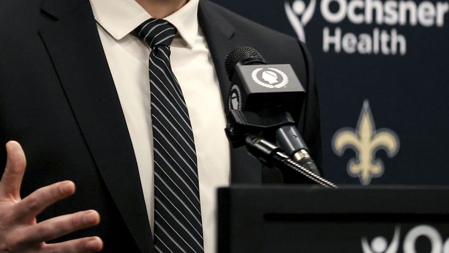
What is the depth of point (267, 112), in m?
2.21
